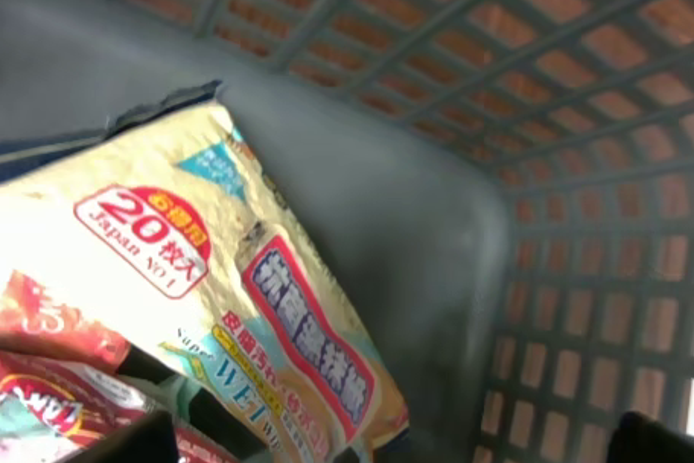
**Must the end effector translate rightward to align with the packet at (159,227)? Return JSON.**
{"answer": false}

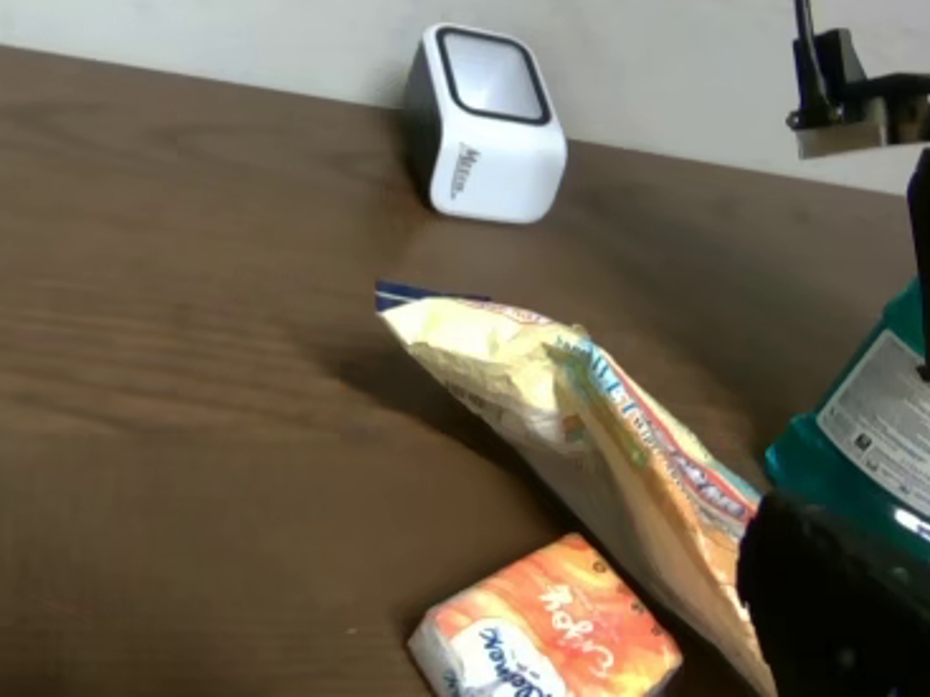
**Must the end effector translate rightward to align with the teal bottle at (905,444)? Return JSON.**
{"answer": true}

